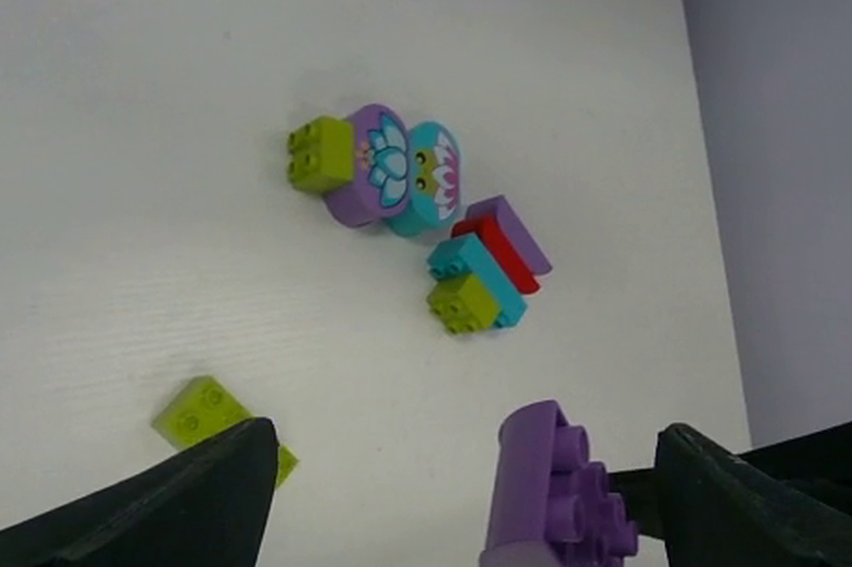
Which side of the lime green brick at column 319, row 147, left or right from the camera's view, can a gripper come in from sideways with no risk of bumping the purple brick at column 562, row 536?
Left
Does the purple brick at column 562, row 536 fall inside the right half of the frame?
Yes
